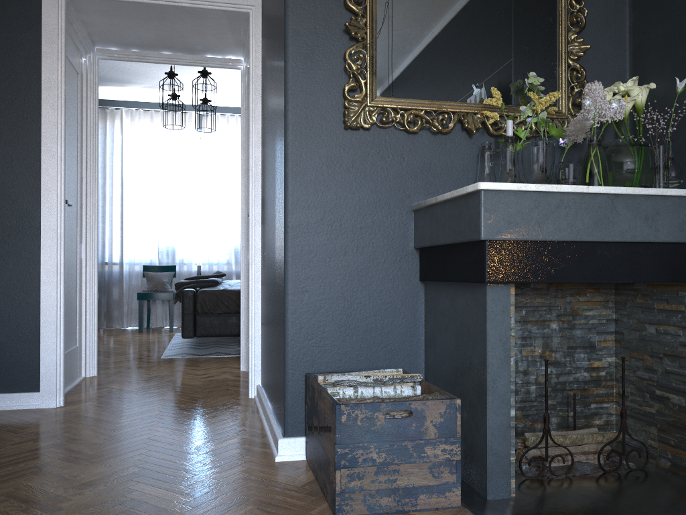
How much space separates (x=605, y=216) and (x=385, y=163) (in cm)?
85

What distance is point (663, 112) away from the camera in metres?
2.38

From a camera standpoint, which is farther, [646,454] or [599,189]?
[646,454]

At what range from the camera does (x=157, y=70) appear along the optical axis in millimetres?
6741

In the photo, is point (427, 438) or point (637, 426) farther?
point (637, 426)

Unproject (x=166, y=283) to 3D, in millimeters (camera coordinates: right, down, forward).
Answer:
(-2171, 209, 7306)

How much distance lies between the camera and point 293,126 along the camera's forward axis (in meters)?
2.26

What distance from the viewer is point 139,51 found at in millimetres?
4100

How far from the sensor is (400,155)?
92.6 inches

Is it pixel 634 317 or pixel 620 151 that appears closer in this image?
pixel 620 151

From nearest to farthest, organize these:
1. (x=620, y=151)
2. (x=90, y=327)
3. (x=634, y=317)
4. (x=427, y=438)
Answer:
(x=427, y=438)
(x=620, y=151)
(x=634, y=317)
(x=90, y=327)

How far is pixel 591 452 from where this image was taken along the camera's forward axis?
210 centimetres

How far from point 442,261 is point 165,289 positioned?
226 inches

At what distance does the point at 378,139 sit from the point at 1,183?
205 cm

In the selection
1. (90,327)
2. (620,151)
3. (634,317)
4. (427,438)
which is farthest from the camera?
(90,327)

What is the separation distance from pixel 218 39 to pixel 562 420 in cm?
309

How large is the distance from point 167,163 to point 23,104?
181 inches

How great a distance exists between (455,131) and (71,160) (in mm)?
2482

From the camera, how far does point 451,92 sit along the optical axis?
2.38 meters

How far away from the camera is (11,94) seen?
3092 millimetres

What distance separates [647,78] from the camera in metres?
2.47

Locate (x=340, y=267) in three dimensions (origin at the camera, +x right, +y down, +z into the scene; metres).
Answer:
(-0.01, 0.00, 2.30)

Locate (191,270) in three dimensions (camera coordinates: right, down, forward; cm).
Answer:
(-195, 5, 767)
